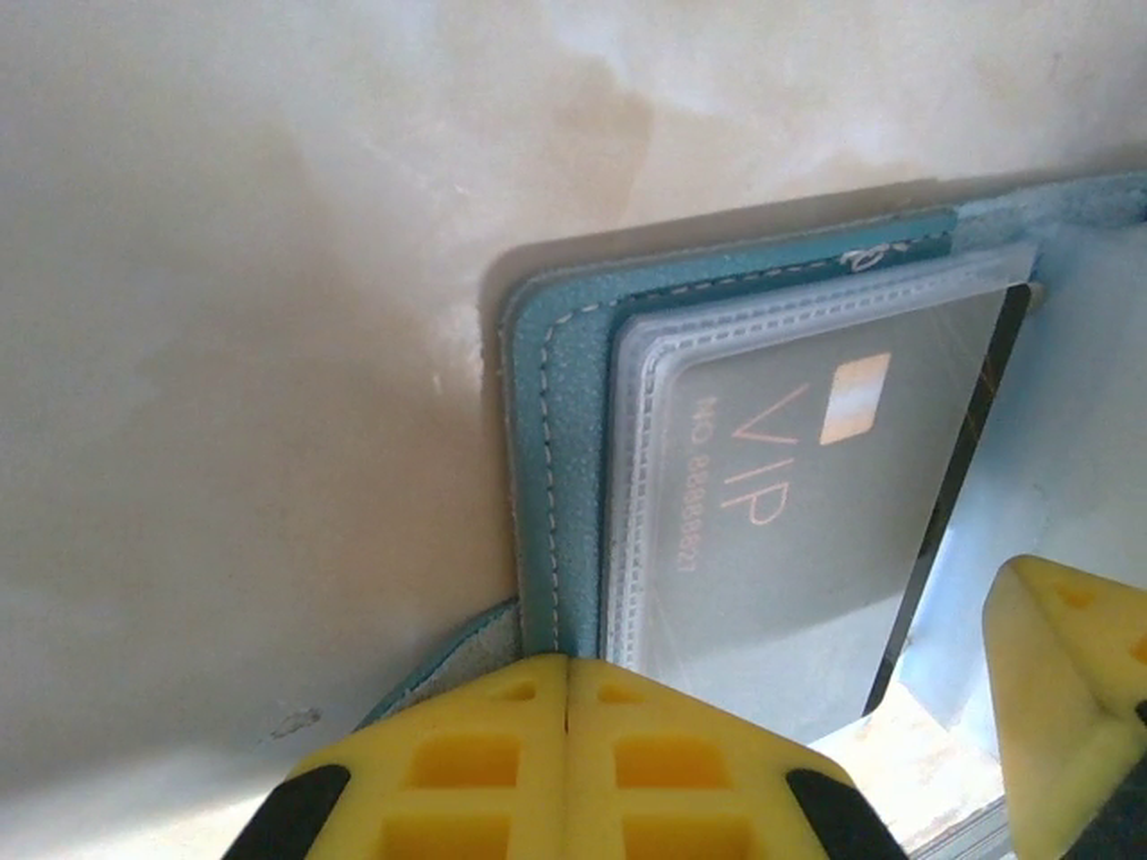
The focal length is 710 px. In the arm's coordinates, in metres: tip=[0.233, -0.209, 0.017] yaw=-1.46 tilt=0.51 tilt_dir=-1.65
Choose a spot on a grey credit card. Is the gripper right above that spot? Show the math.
Grey credit card: pixel (789, 520)
Where the gripper would land: (548, 664)
Offset right in the picture ≈ 0.030 m
Offset up in the picture ≈ 0.022 m
Picture right, in the arm's axes = (cos(yaw), sin(yaw)) = (cos(-1.46), sin(-1.46)) = (0.111, -0.994)
Picture up, in the arm's axes = (-sin(yaw), cos(yaw)) = (0.994, 0.111)
Move = offset right × picture right + offset up × picture up = 0.030 × (0.111, -0.994) + 0.022 × (0.994, 0.111) = (0.025, -0.027) m
Goal = tip + move = (0.233, -0.209) + (0.025, -0.027) = (0.258, -0.236) m
Length of the move = √(0.025² + (-0.027)²) = 0.037 m
Lined up (within 0.02 m)? 0.037 ≥ 0.02, so no
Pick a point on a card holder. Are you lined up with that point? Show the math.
Card holder: pixel (552, 448)
Where the gripper would land: (548, 664)
Offset right in the picture ≈ -0.002 m
Offset up in the picture ≈ 0.039 m
Picture right, in the arm's axes = (cos(yaw), sin(yaw)) = (cos(-1.46), sin(-1.46)) = (0.111, -0.994)
Picture up, in the arm's axes = (-sin(yaw), cos(yaw)) = (0.994, 0.111)
Move = offset right × picture right + offset up × picture up = -0.002 × (0.111, -0.994) + 0.039 × (0.994, 0.111) = (0.039, 0.006) m
Goal = tip + move = (0.233, -0.209) + (0.039, 0.006) = (0.272, -0.203) m
Length of the move = √(0.039² + 0.006²) = 0.039 m
Lined up (within 0.02 m)? 0.039 ≥ 0.02, so no
